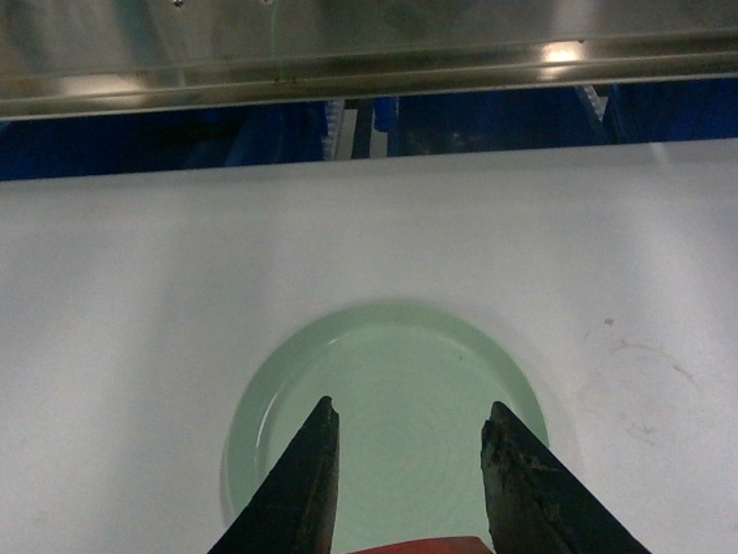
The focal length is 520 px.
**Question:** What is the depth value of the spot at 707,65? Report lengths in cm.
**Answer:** 36.0 centimeters

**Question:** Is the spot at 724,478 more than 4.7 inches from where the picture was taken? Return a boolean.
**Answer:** true

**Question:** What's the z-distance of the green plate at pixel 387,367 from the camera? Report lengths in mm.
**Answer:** 338 millimeters

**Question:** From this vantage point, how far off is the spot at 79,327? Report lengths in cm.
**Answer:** 38.3 centimeters

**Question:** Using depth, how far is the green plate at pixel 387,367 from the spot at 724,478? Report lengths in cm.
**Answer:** 19.9 centimeters

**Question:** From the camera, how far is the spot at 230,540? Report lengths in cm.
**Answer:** 6.4 centimeters

